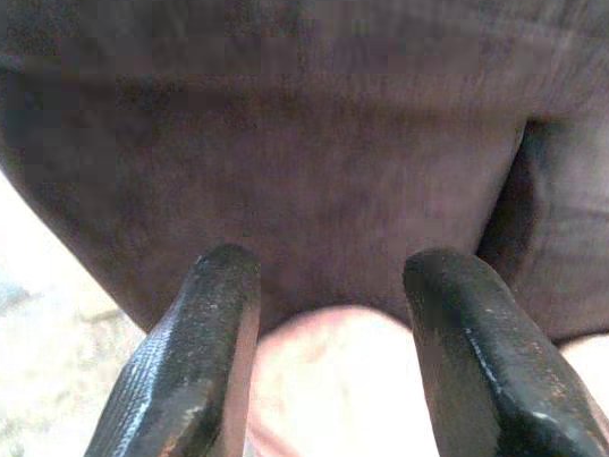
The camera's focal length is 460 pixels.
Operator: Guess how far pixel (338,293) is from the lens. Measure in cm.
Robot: 25.7
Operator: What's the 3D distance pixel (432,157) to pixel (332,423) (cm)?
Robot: 13.9
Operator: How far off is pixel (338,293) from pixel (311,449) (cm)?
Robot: 8.2
